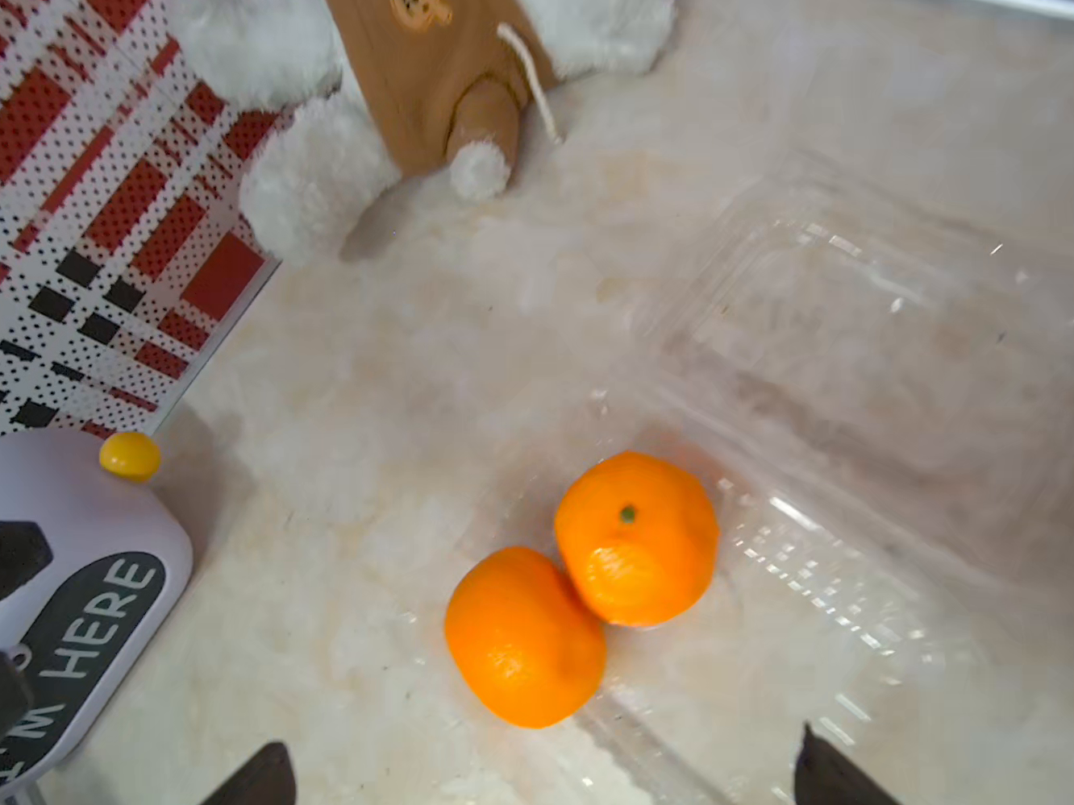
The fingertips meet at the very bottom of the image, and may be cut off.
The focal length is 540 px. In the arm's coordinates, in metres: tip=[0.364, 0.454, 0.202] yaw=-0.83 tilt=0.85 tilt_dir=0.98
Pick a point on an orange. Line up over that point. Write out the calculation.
Orange: at (523, 636)
Spot straight below the gripper: (641, 721)
Error right in the image ≈ -0.043 m
Error up in the image ≈ 0.033 m
Image right, in the arm's axes = (cos(yaw), sin(yaw)) = (cos(-0.83), sin(-0.83)) = (0.675, -0.738)
Image up, in the arm's axes = (-sin(yaw), cos(yaw)) = (0.738, 0.675)
Move = error right × image right + error up × image up = -0.043 × (0.675, -0.738) + 0.033 × (0.738, 0.675) = (-0.005, 0.054) m
Target = tip + move = (0.364, 0.454) + (-0.005, 0.054) = (0.359, 0.508) m
Length of the move = √((-0.005)² + 0.054²) = 0.054 m
Lined up already (within 0.02 m)? 0.054 ≥ 0.02, so no
